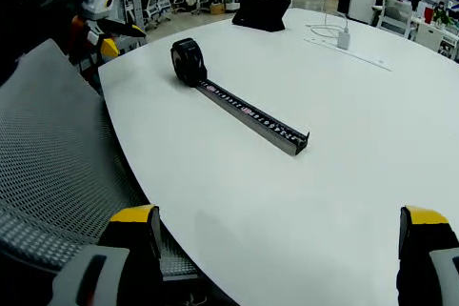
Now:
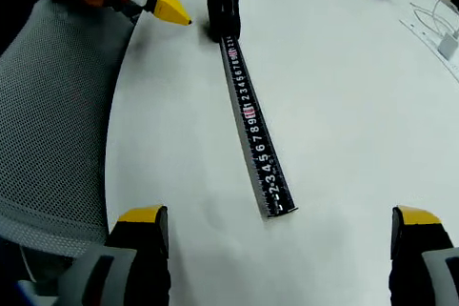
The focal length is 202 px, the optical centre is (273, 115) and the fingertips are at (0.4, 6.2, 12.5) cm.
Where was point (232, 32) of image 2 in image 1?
[202, 78]
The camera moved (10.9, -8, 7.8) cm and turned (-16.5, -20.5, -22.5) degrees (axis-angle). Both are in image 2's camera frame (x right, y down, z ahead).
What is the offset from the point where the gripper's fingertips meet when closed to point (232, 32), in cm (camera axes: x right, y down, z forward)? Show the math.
Same point in image 1: (202, 78)
Lens distortion: small
Without the rotation = (202, 78) rotated by (16.5, 20.5, 22.5) degrees = (305, 4)
Shift in x = 305 − 232 = 73 px
Pixels from centre = 305 − 273 = 32 px
Depth = (focal length × move right − pixels from centre × move ahead) ÷ shift = (202 × 10.9 − 32 × 7.8) ÷ 73 = (2201.8 − 249.6) ÷ 73 = 1952.2 ÷ 73 = 26.7 cm
Right of the camera ≈ -5.8 cm
Down from the camera ≈ -11.7 cm
From the fingertips = (right, down, depth) − fingertips = (-5.8, -11.7, 26.7) − (0.4, 6.2, 12.5) = (-6.2, -17.9, 14.2) cm
Would closing now pinch that exact spot? no
